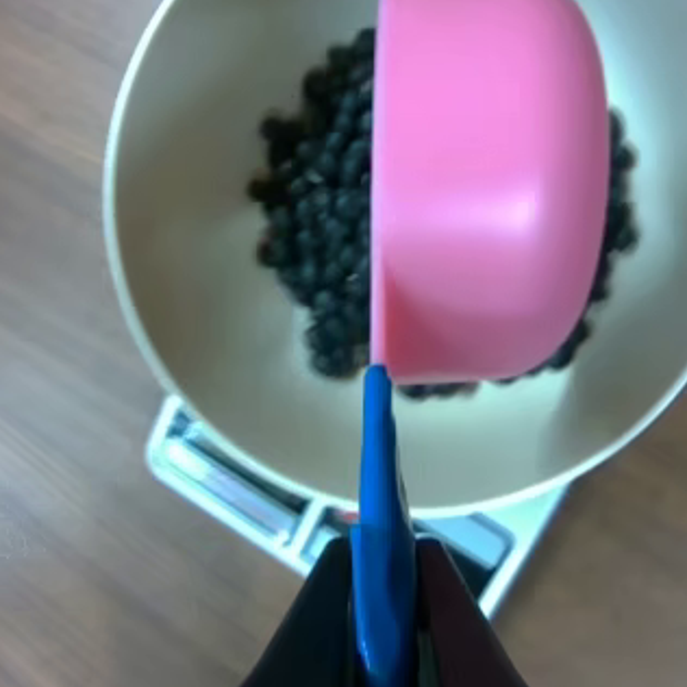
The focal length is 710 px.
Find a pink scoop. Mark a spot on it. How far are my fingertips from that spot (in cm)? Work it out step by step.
Where the fingertips would meet: at (386, 573), depth ≈ 9.5 cm
Pink scoop: at (490, 116), depth ≈ 11.3 cm
Ahead = object depth - fingertip depth = 11.3 - 9.5 = 1.8 cm
Right of the fingertips ≈ 1.6 cm
Down from the fingertips ≈ -6.6 cm
Total distance = √(ahead² + right² + down²) = √(1.8² + 1.6² + (-6.6)²) = 7.0 cm
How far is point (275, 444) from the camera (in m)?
0.20
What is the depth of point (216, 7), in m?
0.20
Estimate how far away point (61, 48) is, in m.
0.32
